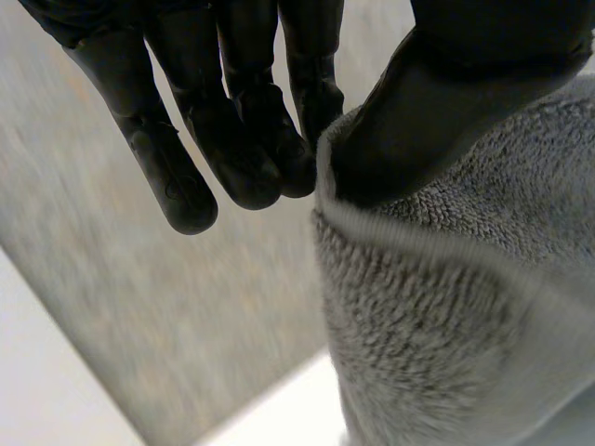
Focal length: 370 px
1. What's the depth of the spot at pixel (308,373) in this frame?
~57.2 cm
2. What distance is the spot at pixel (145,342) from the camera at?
~58.9 cm
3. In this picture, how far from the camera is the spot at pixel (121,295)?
~57.5 cm
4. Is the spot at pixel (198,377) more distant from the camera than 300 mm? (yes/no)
yes
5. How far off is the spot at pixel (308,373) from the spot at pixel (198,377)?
~18.9 cm
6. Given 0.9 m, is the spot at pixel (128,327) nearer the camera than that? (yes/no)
yes
